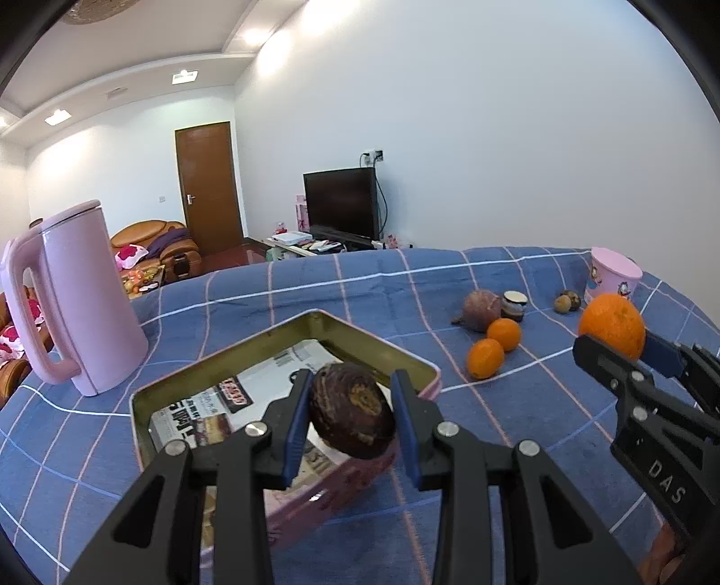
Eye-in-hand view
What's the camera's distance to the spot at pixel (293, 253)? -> Approx. 80.0 in
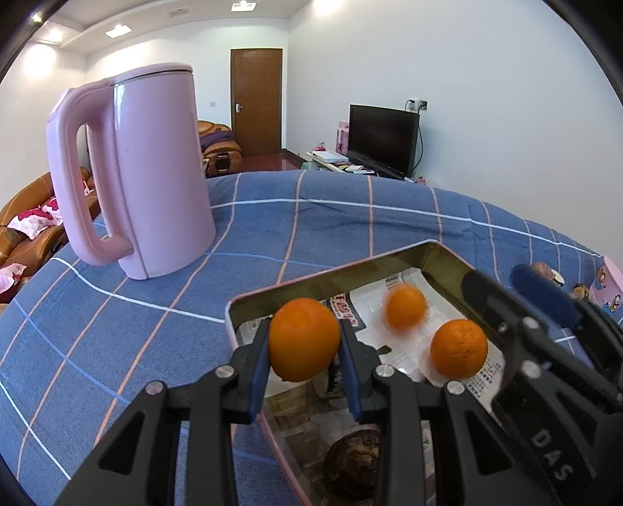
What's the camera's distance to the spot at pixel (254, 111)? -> Approx. 129.8 in
